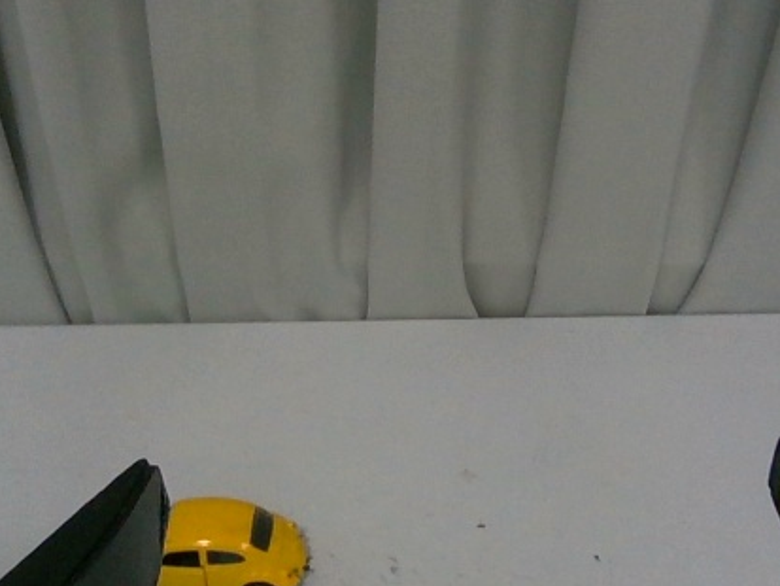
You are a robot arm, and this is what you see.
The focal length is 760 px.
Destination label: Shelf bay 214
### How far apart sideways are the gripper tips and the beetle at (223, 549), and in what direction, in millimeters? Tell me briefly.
Close to 75 millimetres left.

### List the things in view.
Yellow toy car, grey curtain, pale tabletop, dark gripper fingers

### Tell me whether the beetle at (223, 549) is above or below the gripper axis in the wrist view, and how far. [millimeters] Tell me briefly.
193 millimetres down.

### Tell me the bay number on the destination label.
Bay 214

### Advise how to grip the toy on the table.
Gently, by its sides

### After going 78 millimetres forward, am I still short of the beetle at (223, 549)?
yes

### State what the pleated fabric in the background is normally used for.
A curtain is normally used to cover a window or screen off an area.

